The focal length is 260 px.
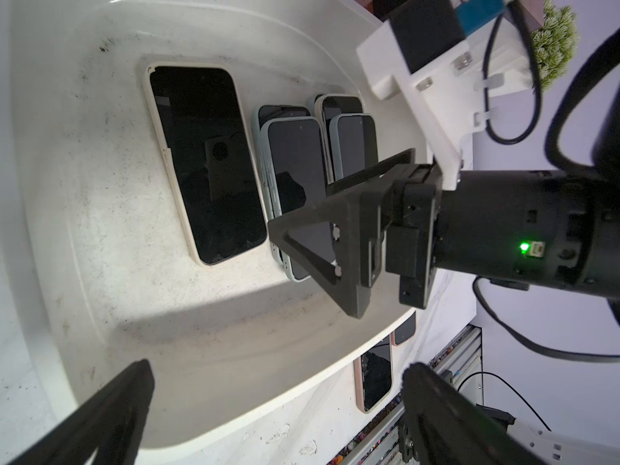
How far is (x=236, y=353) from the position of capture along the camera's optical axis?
21.6 centimetres

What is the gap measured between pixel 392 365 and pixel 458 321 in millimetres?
297

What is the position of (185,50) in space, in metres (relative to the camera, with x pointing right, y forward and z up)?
(-0.102, 0.200, 0.139)

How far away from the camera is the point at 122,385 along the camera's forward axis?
72 mm

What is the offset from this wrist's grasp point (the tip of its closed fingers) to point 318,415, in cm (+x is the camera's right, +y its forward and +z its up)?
(1.9, 23.0, -16.1)

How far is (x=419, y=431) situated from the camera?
0.095 metres

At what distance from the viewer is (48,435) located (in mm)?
55

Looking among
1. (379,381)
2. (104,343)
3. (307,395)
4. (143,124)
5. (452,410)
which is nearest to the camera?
(452,410)

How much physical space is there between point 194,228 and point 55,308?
0.105m

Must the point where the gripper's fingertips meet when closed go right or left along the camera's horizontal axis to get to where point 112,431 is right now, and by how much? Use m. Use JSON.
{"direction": "left", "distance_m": 0.044}

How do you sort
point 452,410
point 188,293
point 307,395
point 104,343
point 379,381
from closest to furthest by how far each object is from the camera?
1. point 452,410
2. point 104,343
3. point 188,293
4. point 307,395
5. point 379,381

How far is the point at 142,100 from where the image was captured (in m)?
0.182

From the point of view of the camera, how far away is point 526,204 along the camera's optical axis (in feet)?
0.465

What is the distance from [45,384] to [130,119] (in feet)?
0.526

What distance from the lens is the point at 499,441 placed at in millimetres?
69

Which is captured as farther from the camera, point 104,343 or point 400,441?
point 400,441

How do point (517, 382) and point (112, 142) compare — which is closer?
point (112, 142)

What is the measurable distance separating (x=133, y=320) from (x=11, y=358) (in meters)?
0.066

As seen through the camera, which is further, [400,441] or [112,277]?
[400,441]

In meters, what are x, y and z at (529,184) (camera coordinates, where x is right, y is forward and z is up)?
(0.110, 0.145, 0.023)

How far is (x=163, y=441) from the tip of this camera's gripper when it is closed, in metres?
0.094

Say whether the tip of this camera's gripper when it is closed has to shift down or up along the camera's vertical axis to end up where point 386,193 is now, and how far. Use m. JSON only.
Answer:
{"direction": "up", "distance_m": 0.067}

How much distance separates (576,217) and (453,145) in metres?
0.061

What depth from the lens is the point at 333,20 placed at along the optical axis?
0.745 ft

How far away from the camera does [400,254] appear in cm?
14.7

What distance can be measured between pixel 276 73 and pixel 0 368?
0.299m

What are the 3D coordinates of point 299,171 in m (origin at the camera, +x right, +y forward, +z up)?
(-0.012, 0.264, 0.058)
